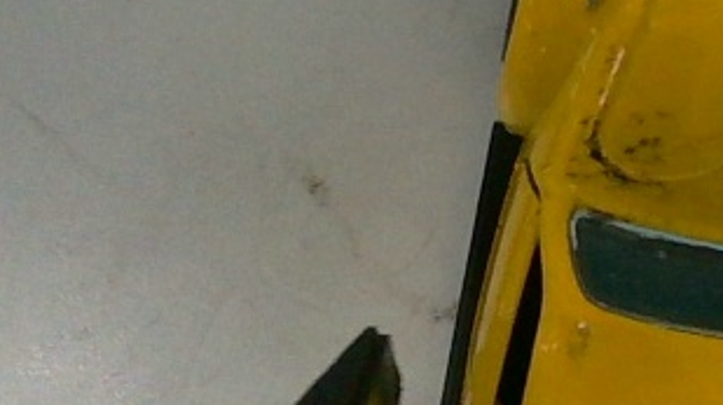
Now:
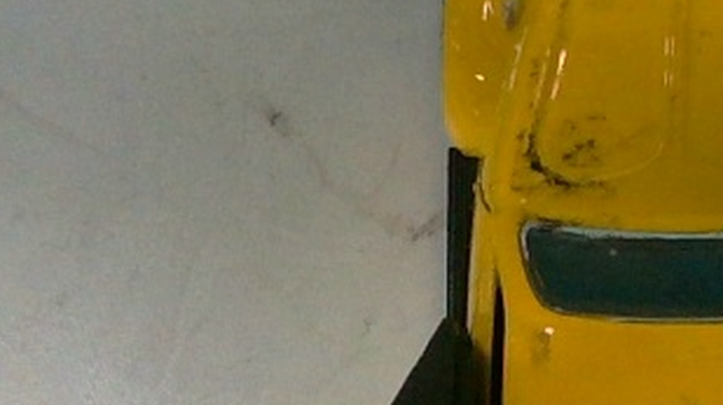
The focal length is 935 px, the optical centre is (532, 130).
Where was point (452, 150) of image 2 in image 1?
moved
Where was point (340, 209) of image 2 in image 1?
[363, 275]
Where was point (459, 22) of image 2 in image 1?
moved
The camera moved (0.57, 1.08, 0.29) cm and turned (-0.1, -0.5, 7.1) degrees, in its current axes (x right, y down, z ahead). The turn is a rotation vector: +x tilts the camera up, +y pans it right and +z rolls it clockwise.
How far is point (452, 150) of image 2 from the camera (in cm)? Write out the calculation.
In image 1: it moved, so can't triangulate
Depth ≈ 11.2 cm
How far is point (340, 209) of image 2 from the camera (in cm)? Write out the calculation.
In image 1: (363, 275)
Lens distortion: small
Corrected for the turn = (363, 275) rotated by (0.1, 0.5, -7.1) degrees = (391, 292)
Shift in y = 292 - 209 = 83 px
Pixels from centre = 292 - 130 = 162 px
Depth = (focal length × move down - pixels from centre × move ahead) / shift = (935 × 1.08 - 162 × 0.29) / 83 = (1009.8 - 46.98) / 83 = 962.82 / 83 = 11.6 cm
